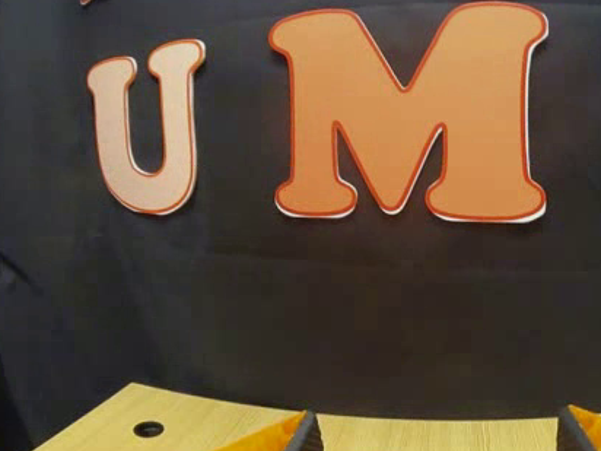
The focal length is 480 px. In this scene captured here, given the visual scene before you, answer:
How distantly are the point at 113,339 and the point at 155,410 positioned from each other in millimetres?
184

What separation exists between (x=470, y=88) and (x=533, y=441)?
0.569 metres

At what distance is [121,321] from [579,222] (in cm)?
78.3

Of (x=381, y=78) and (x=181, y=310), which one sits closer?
(x=381, y=78)

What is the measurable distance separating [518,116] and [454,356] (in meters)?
0.385

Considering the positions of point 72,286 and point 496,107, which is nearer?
point 496,107

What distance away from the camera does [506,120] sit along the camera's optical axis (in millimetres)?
502

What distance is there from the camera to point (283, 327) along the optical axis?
69.9 centimetres

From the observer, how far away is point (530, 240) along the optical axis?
530mm

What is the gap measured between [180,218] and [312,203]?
0.229 meters

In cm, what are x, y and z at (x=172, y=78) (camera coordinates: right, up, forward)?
(-20.7, 24.8, 67.0)

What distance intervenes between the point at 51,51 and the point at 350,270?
0.692 metres

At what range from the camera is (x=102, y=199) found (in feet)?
2.494

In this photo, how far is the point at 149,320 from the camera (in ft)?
2.622

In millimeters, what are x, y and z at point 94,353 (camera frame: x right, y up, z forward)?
(-441, -290, 866)

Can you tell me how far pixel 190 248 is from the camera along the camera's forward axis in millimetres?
726

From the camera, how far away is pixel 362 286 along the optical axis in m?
0.632

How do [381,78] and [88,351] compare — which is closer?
[381,78]

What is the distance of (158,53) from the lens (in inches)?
26.40

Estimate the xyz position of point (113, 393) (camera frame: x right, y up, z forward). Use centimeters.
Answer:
(-42.2, -39.2, 88.4)

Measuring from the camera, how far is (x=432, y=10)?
509mm
